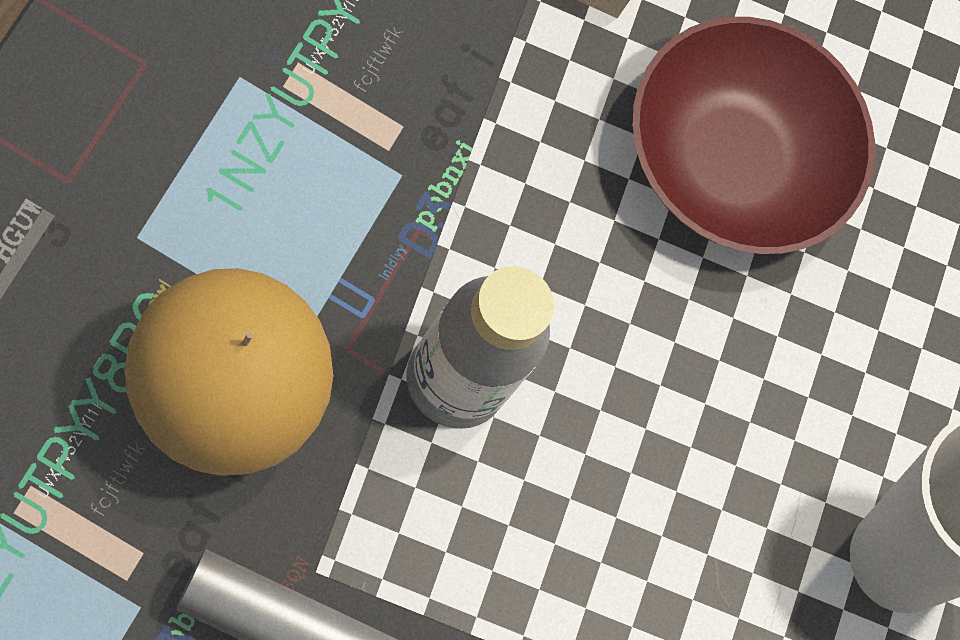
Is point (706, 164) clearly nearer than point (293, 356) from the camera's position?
No

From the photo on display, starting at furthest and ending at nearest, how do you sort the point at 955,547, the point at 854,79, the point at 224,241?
the point at 854,79, the point at 224,241, the point at 955,547

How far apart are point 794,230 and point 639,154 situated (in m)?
0.078

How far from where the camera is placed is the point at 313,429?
1273 mm

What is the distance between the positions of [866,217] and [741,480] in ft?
0.449

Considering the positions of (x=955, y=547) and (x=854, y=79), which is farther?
(x=854, y=79)

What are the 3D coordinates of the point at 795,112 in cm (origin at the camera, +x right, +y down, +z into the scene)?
(13.7, -9.0, 140.8)

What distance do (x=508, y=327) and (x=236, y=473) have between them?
0.406 ft

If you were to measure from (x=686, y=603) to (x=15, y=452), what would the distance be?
28.1cm

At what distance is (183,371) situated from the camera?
124.1 centimetres

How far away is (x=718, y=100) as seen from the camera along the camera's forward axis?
140.5cm

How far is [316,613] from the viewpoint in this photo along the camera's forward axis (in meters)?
1.270

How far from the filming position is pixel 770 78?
1407 millimetres

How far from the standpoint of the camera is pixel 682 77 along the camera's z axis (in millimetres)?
1394

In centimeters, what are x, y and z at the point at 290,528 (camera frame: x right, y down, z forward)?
(-7.6, 8.4, 130.4)

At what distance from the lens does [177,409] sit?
48.98 inches

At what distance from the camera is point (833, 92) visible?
1.399m

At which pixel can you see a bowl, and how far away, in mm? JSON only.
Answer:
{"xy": [753, 135], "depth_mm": 1404}
